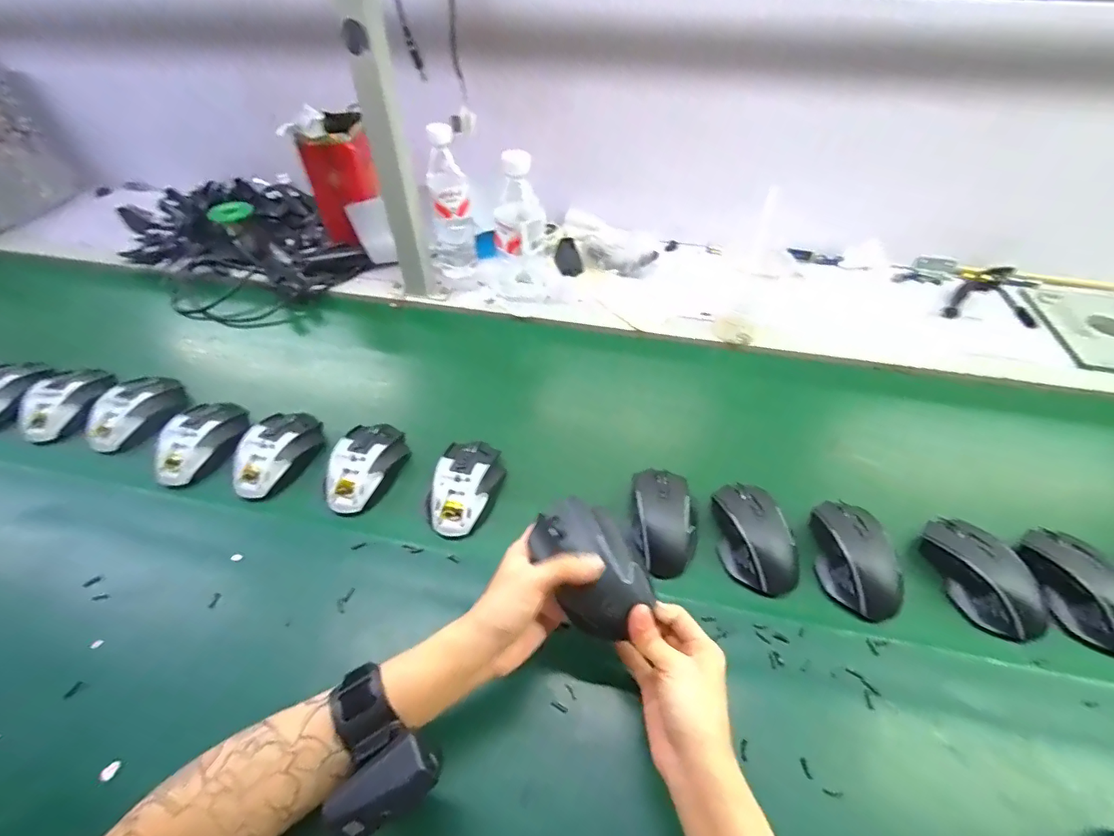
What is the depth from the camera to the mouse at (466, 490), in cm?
53.9
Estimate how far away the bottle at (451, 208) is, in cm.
78.0
